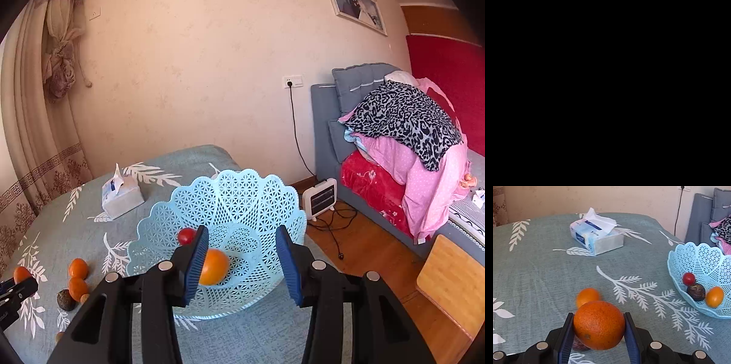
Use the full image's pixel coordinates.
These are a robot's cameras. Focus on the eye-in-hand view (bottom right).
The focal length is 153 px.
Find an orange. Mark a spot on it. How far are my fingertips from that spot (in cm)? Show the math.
Where the fingertips would meet: pixel (598, 317), depth ≈ 13.1 cm
Orange: pixel (599, 324), depth ≈ 9.8 cm
Ahead = object depth − fingertip depth = 9.8 − 13.1 = -3.3 cm
Right of the fingertips ≈ 0.0 cm
Down from the fingertips ≈ -0.4 cm
Distance = √(ahead² + right² + down²) = √((-3.3)² + 0.0² + (-0.4)²) = 3.3 cm
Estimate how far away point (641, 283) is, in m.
0.29
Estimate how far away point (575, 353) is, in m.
0.19
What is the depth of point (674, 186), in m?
1.08
